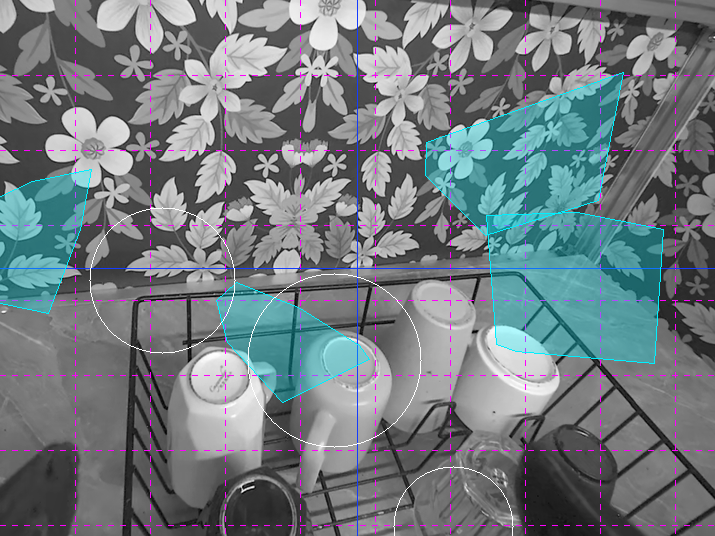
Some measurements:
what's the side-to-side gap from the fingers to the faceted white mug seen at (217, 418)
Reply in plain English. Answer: Laterally, the faceted white mug seen at (217, 418) lies away from the gripper tips by 5.4 cm to the left.
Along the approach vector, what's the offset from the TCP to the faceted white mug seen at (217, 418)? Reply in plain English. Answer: Projected onto the approach axis, the distance from the fingertips to the faceted white mug seen at (217, 418) comes to 16.5 cm.
